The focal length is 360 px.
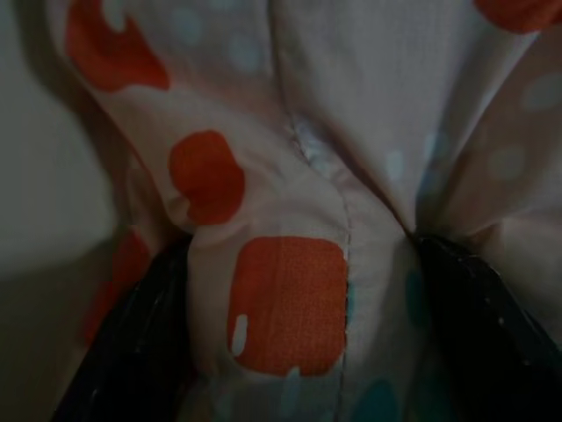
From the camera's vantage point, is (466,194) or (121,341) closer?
(121,341)

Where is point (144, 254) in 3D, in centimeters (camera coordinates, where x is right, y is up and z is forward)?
(-3.5, -1.1, 8.8)

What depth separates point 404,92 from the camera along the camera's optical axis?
0.254 feet

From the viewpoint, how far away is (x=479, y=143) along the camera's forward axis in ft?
0.282

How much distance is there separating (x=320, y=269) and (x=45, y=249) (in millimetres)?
65

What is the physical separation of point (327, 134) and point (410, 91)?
2.0 centimetres

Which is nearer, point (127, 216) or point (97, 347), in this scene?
point (97, 347)

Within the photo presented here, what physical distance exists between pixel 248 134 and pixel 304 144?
0.013 meters

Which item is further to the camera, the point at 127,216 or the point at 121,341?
the point at 127,216

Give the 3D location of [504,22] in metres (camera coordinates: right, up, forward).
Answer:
(0.045, 0.038, 0.072)

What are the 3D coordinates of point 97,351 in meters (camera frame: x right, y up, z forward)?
(-0.033, -0.025, 0.063)

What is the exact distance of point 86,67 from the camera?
70mm

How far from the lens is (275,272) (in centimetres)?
7.3

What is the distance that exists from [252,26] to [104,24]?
0.028 metres

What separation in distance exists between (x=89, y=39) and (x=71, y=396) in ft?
0.212

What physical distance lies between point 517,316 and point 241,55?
0.240 ft

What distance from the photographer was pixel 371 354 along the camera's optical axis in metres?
0.074

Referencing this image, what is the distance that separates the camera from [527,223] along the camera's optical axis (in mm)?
87

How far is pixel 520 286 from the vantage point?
3.43 inches

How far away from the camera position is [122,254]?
0.300 feet

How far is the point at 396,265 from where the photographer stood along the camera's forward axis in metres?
0.085
